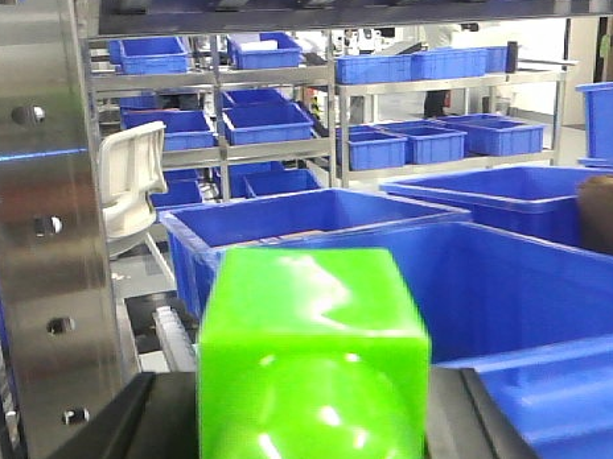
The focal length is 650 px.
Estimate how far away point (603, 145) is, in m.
1.18
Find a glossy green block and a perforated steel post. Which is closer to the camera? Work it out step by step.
Glossy green block: pixel (313, 401), depth: about 7.9 cm
Perforated steel post: pixel (35, 191), depth: about 28.7 cm
Compare the depths: 7.9 < 28.7
Closer to the camera: glossy green block
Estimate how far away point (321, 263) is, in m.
0.11
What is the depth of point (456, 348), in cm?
79.4
